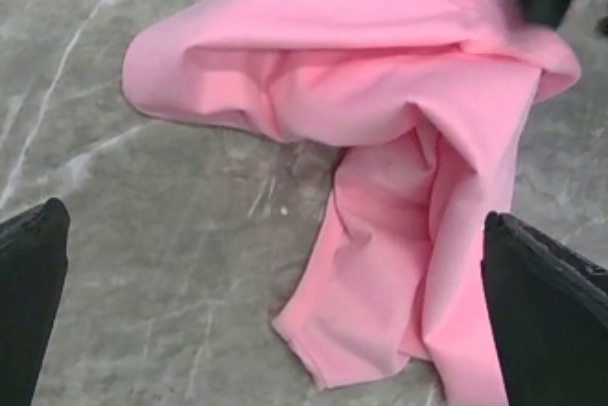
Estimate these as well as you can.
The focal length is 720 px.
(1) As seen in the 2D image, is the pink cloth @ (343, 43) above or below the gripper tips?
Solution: Above.
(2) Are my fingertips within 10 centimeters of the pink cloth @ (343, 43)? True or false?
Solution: False.
